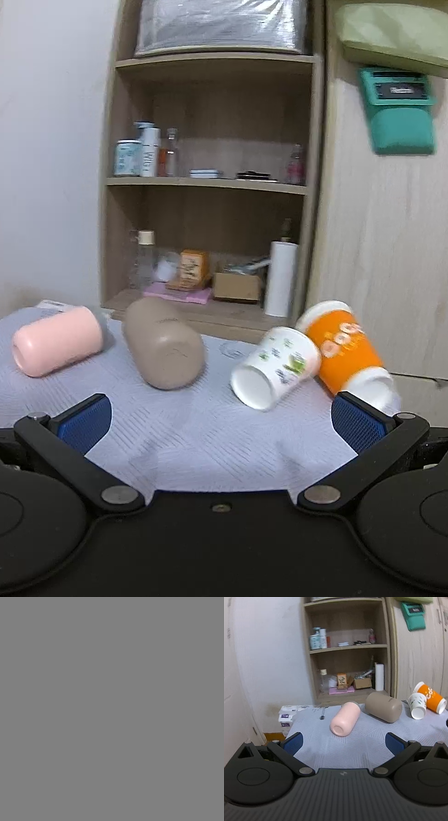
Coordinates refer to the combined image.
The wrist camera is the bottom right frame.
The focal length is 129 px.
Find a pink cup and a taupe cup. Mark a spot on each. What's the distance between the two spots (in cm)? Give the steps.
Pink cup: pixel (345, 718), depth ≈ 34.0 cm
Taupe cup: pixel (384, 707), depth ≈ 36.6 cm
Gap in the image plane ≈ 11.9 cm
Depth gap = 36.6 - 34.0 = 2.6 cm
Straight-line distance = sqrt(gap in the image plane^2 + depth gap^2) = sqrt(11.9^2 + 2.6^2) = 12.2 cm
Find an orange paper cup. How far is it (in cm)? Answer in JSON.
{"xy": [430, 698], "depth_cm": 39.8}
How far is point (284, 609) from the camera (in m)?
0.826
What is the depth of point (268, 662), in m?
1.023
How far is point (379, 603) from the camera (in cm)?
59.6
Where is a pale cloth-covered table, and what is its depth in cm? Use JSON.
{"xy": [358, 749], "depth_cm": 30.2}
